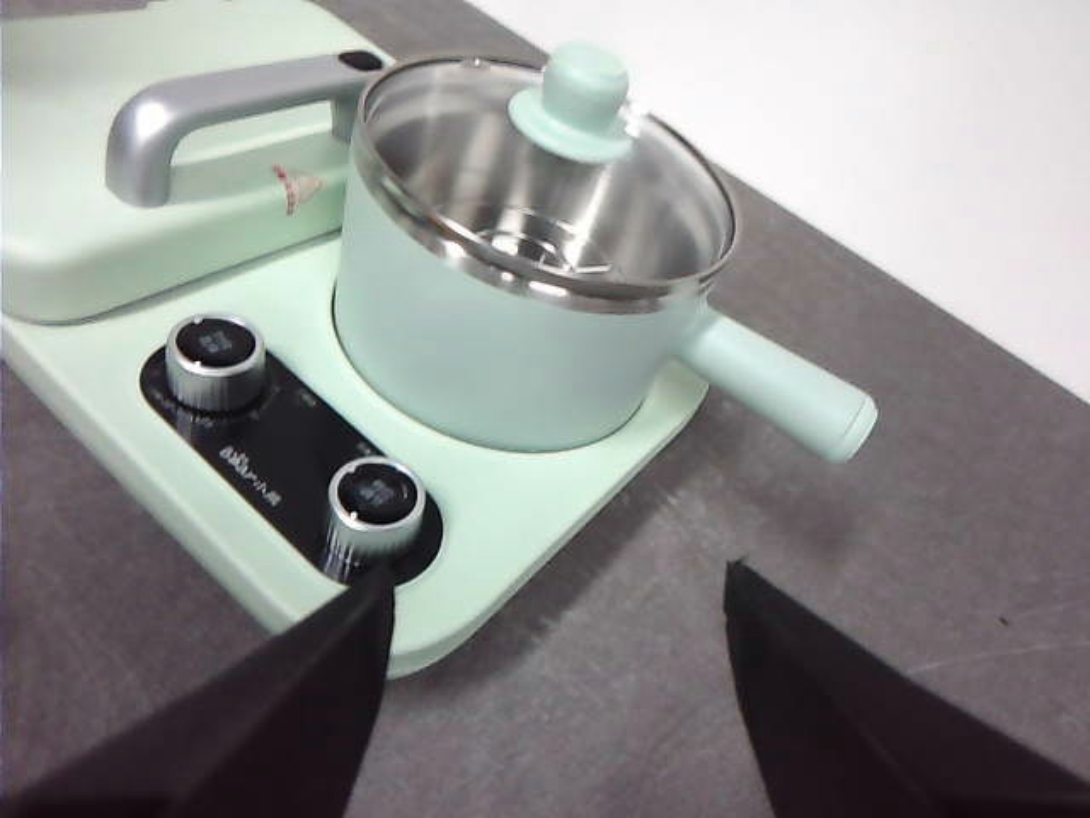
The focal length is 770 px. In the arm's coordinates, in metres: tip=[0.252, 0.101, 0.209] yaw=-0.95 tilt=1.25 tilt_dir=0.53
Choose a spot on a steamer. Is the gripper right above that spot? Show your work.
Steamer: pixel (493, 339)
Where the gripper would land: below the image
Gap right in the image ≈ -0.007 m
Gap up in the image ≈ 0.151 m
Image right, in the arm's axes = (cos(yaw), sin(yaw)) = (cos(-0.95), sin(-0.95)) = (0.582, -0.813)
Image up, in the arm's axes = (-sin(yaw), cos(yaw)) = (0.813, 0.582)
Move = gap right · image right + gap up · image up = -0.007 · (0.582, -0.813) + 0.151 · (0.813, 0.582) = (0.119, 0.094) m
Goal = tip + move = (0.252, 0.101) + (0.119, 0.094) = (0.371, 0.195) m
Length of the move = √(0.119² + 0.094²) = 0.152 m
Lined up (within 0.02 m)? 0.152 ≥ 0.02, so no
